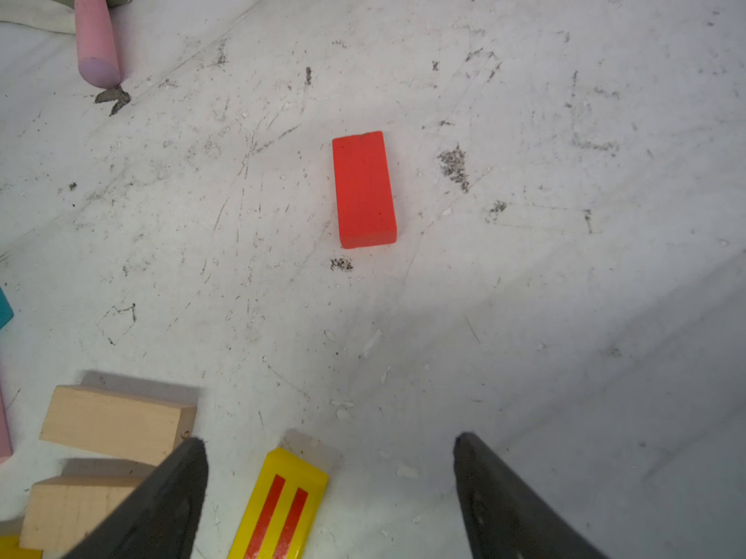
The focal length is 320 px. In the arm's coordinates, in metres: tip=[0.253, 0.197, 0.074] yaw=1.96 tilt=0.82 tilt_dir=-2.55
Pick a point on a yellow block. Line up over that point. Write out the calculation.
Yellow block: pixel (280, 514)
Going straight down, the gripper lands at: (350, 426)
Error right in the image ≈ -0.029 m
Error up in the image ≈ -0.030 m
Image right, in the arm's axes = (cos(yaw), sin(yaw)) = (cos(1.96), sin(1.96)) = (-0.379, 0.925)
Image up, in the arm's axes = (-sin(yaw), cos(yaw)) = (-0.925, -0.379)
Move = error right × image right + error up × image up = -0.029 × (-0.379, 0.925) + (-0.030) × (-0.925, -0.379) = (0.039, -0.015) m
Goal = tip + move = (0.253, 0.197) + (0.039, -0.015) = (0.292, 0.182) m
Distance to move = √(0.039² + (-0.015)²) = 0.042 m
Lined up before moving (within 0.02 m)? 0.042 ≥ 0.02, so no
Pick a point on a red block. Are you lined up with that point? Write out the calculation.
Red block: pixel (367, 222)
Going straight down, the gripper lands at: (350, 426)
Error right in the image ≈ 0.013 m
Error up in the image ≈ 0.092 m
Image right, in the arm's axes = (cos(yaw), sin(yaw)) = (cos(1.96), sin(1.96)) = (-0.379, 0.925)
Image up, in the arm's axes = (-sin(yaw), cos(yaw)) = (-0.925, -0.379)
Move = error right × image right + error up × image up = 0.013 × (-0.379, 0.925) + 0.092 × (-0.925, -0.379) = (-0.090, -0.023) m
Goal = tip + move = (0.253, 0.197) + (-0.090, -0.023) = (0.163, 0.174) m
Distance to move = √((-0.090)² + (-0.023)²) = 0.093 m
Lined up (within 0.02 m)? 0.093 ≥ 0.02, so no
